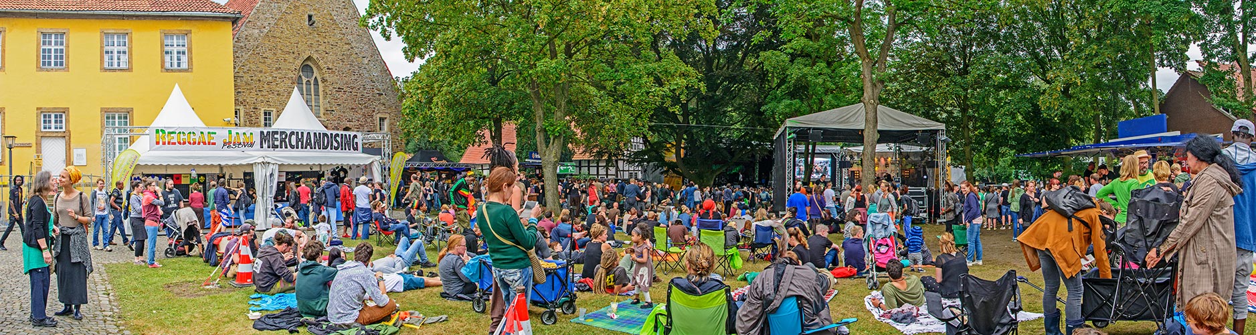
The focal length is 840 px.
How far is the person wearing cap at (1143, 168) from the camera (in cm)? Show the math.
Endpoints: (1142, 149), (1147, 185)
Physical size ≈ 34.6 cm
Apparent size = √((1147 - 1142)² + (185 - 149)²) = 36 px
Depth = focal length · physical size / apparent size = 840 · 34.6 / 36 = 807.3 cm
